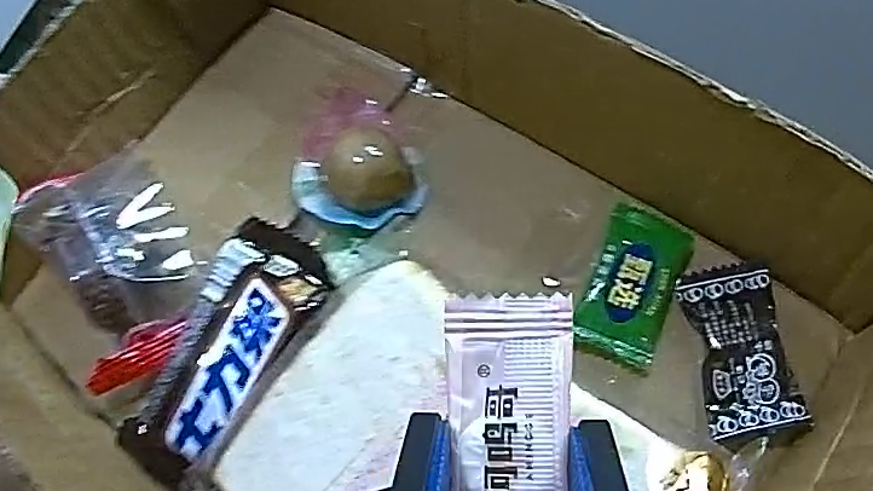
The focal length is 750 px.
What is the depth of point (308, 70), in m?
0.253
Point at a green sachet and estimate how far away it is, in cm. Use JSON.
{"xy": [635, 287], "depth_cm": 20.7}
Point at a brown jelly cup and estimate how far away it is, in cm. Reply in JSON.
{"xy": [365, 168], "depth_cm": 21.8}
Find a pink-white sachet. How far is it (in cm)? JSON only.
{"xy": [508, 432], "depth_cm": 12.2}
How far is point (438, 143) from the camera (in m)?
0.241
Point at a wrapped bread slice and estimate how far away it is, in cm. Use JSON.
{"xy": [339, 408], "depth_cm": 17.5}
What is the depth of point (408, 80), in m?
0.248
